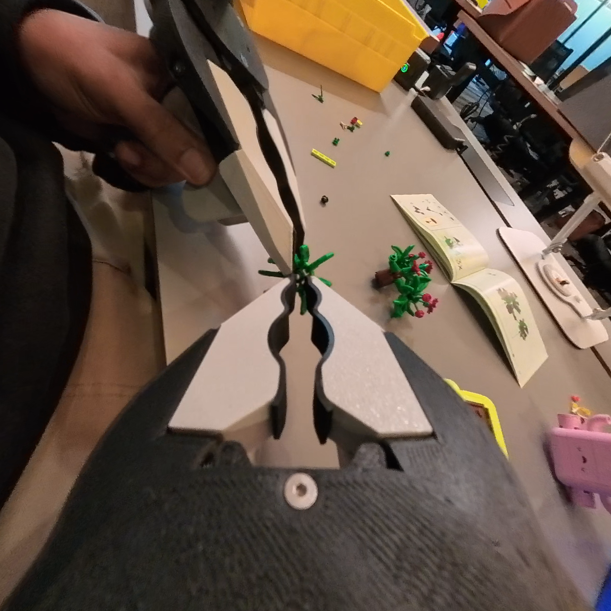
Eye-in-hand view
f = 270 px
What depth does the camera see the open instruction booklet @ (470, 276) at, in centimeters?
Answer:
35.2 centimeters.
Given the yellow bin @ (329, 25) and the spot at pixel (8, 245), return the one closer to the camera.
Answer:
The spot at pixel (8, 245).
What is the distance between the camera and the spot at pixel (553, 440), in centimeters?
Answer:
26.1 centimeters.
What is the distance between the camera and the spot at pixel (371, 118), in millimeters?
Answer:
448 millimeters.
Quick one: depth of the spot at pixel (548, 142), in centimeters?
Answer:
154.9 centimeters.
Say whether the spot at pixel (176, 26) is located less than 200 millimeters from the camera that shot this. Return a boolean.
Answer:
True
